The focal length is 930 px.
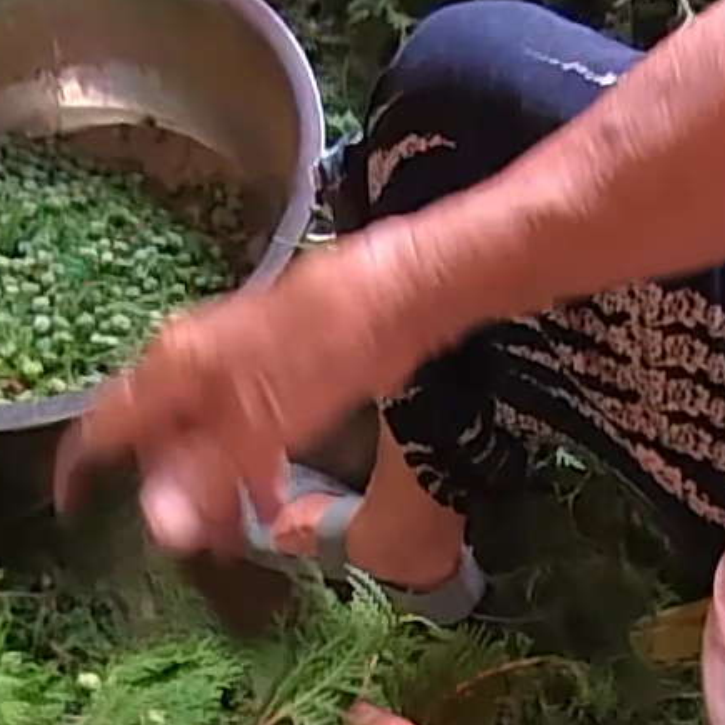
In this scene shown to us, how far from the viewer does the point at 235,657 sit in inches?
28.66

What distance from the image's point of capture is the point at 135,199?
0.903 metres

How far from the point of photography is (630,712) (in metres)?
0.632

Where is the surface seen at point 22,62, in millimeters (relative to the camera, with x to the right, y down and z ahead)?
(-307, -269, 908)

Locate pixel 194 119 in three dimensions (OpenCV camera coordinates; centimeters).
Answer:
(-15.5, -22.5, 91.9)

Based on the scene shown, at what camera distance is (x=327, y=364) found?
11.87 inches

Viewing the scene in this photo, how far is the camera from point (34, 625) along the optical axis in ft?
2.334

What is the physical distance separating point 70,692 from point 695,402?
1.584ft

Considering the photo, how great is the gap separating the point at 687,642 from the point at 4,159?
747 mm

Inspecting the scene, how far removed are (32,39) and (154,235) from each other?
210mm

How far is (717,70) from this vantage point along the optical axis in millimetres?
296

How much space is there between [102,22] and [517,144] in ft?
1.901

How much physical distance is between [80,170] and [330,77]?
253mm

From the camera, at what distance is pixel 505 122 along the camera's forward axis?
42.6cm

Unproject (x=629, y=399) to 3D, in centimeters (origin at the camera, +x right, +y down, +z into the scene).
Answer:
(13.0, 1.9, 44.1)

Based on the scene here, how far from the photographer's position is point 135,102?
0.929m

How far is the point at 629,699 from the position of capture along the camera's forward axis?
631mm

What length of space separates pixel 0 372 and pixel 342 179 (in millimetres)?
414
